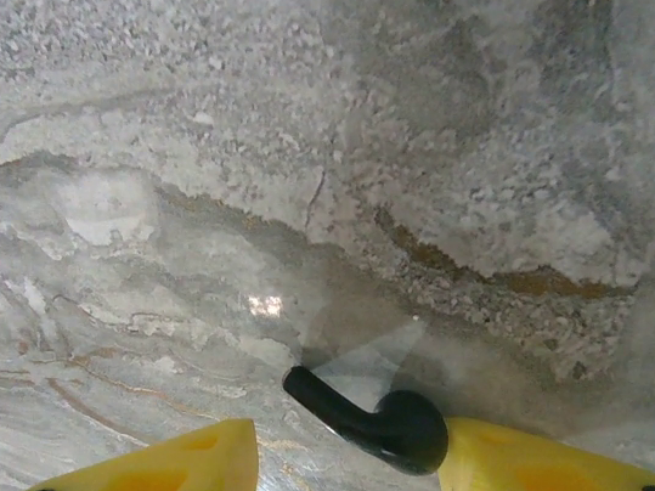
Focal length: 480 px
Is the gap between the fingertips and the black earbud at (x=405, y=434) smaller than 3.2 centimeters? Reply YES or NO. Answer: YES
